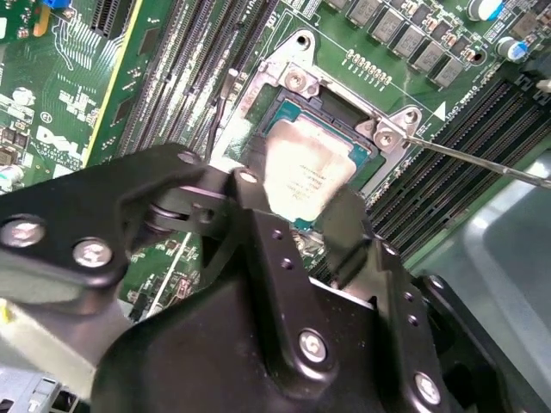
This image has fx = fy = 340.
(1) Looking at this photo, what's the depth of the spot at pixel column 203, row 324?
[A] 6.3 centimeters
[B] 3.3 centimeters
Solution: A
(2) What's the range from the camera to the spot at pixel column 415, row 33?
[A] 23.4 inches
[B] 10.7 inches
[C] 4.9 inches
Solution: C
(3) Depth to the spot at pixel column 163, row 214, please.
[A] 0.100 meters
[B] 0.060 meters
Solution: A
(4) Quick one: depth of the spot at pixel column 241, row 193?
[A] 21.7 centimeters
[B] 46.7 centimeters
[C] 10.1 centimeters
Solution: C
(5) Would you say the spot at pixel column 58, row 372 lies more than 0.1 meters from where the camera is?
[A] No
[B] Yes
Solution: A
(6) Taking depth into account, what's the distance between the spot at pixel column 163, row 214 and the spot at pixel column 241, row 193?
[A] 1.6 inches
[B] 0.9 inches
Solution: B
